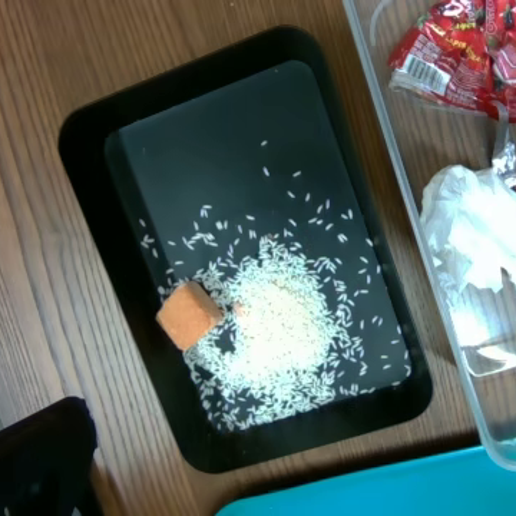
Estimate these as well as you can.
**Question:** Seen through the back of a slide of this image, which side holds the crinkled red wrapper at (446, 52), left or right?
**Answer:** left

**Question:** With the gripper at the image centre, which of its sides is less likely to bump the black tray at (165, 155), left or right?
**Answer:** right

